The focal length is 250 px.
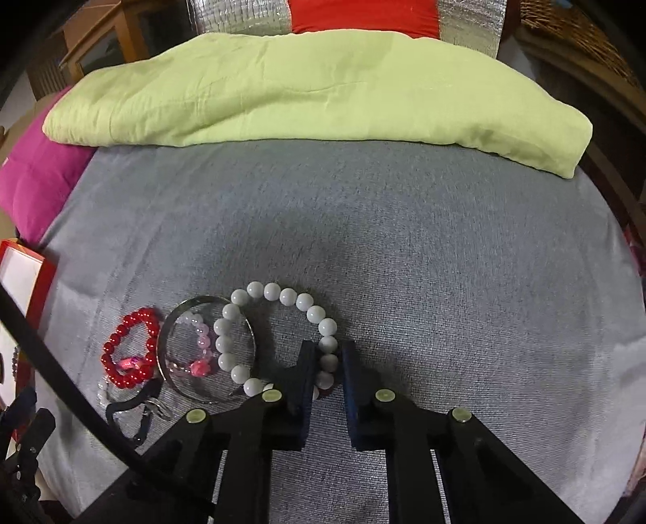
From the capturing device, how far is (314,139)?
220mm

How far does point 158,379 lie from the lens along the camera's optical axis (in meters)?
0.12

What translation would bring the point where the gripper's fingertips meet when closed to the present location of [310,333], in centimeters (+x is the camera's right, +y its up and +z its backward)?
(-1.0, 1.0, -0.3)

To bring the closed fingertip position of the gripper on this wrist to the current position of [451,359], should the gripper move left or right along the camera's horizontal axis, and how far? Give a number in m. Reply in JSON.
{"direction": "right", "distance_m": 0.067}

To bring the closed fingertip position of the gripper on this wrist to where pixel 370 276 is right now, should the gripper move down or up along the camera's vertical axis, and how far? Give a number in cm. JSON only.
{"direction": "up", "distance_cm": 4.1}

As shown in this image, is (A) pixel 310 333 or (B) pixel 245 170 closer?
(A) pixel 310 333

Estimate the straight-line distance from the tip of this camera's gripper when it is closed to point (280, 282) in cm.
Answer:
5.1

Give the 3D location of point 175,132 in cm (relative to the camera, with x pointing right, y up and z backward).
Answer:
(-18.8, 18.9, -22.3)

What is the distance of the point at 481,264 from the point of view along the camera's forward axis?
0.481 feet

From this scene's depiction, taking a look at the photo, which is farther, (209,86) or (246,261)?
(209,86)

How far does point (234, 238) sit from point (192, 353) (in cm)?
8.4

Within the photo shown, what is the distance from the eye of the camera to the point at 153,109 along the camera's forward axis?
7.29 inches

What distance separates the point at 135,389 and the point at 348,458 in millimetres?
142

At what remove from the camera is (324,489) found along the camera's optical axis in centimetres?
9.3

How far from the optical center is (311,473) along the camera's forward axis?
98mm

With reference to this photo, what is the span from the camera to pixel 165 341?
13.0 cm

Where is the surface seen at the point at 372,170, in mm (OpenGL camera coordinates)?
(38, 95, -191)

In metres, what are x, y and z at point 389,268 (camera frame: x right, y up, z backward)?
(0.038, 0.010, -0.148)

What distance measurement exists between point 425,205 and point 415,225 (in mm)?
24

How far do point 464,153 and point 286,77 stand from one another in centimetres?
20.3

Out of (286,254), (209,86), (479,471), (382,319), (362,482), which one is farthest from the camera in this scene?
(209,86)

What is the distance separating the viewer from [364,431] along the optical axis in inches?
2.52

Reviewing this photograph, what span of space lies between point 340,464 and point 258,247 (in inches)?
5.52

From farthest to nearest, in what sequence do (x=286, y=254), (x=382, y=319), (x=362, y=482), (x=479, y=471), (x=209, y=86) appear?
1. (x=209, y=86)
2. (x=286, y=254)
3. (x=382, y=319)
4. (x=362, y=482)
5. (x=479, y=471)

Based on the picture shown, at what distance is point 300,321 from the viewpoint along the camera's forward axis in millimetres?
135

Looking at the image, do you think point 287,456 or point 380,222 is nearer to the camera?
point 287,456

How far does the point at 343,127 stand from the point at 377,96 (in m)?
0.05
